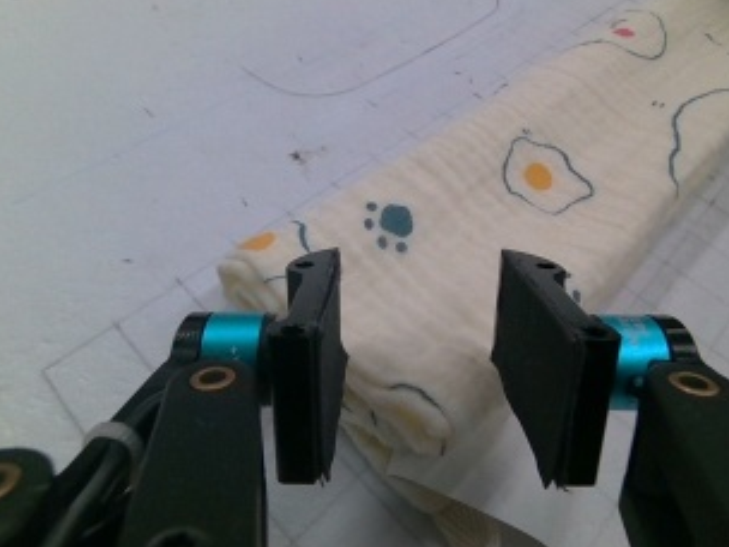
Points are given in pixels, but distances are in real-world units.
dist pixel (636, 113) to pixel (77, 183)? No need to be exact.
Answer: Estimated: 7 inches.
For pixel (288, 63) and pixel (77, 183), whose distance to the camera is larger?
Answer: Farther: pixel (288, 63)
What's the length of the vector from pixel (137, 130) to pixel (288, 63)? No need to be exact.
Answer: roughly 3 inches
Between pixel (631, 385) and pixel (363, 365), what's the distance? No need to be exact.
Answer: Close to 2 inches.
